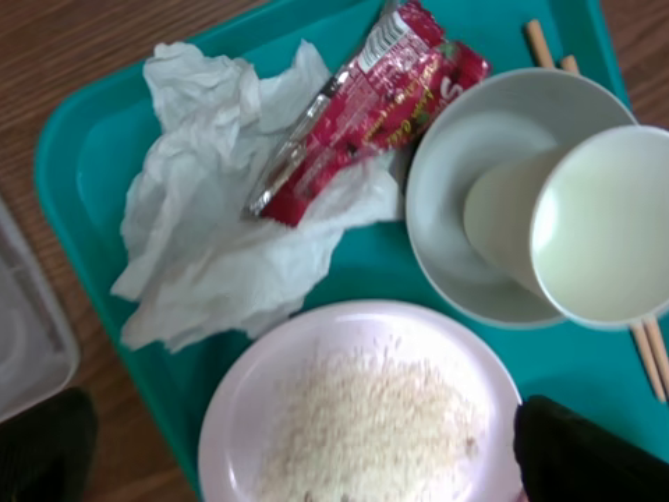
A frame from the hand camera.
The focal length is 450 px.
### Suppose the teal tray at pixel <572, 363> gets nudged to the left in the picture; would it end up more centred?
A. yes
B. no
A

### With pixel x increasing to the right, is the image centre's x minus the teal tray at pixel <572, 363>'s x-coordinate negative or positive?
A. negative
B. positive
A

